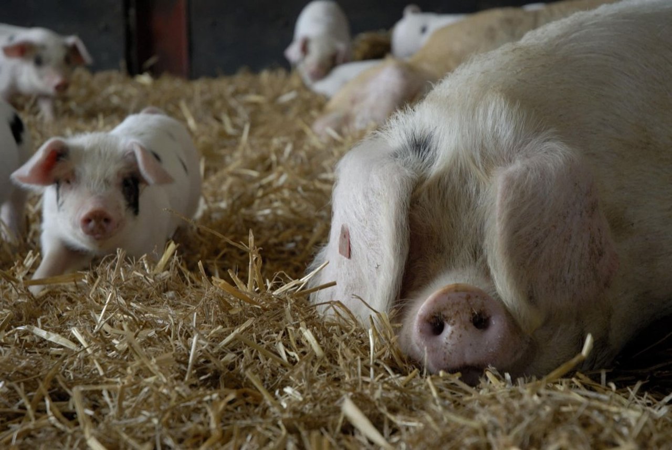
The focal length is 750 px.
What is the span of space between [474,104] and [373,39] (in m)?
5.45

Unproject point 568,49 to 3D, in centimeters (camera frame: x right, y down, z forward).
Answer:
(62, -47, 201)

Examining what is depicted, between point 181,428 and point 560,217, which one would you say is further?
point 560,217

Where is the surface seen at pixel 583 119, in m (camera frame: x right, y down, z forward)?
(0.59, -0.25, 1.79)

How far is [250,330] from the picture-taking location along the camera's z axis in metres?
1.66

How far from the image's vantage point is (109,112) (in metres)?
5.01

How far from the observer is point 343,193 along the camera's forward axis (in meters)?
1.79

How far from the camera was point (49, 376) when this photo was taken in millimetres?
1438

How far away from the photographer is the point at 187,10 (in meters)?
7.00

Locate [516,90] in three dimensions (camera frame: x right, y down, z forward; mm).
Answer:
(428, -319, 1789)

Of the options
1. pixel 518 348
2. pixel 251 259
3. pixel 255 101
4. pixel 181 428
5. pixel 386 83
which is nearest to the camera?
pixel 181 428

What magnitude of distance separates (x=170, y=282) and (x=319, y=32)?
4778 millimetres

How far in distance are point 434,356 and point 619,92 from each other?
87cm

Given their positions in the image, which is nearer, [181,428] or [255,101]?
[181,428]

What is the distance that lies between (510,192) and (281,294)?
0.60 metres

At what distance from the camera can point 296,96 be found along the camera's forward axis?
18.9ft

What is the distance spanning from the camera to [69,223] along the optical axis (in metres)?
2.29

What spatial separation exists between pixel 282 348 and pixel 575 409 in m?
0.61

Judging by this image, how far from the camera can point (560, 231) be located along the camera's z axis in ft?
5.01

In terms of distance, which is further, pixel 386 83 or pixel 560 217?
pixel 386 83

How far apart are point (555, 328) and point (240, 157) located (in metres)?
2.62

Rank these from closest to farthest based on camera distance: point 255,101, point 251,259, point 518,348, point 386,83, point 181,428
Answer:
point 181,428 → point 518,348 → point 251,259 → point 386,83 → point 255,101

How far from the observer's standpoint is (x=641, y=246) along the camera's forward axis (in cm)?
172
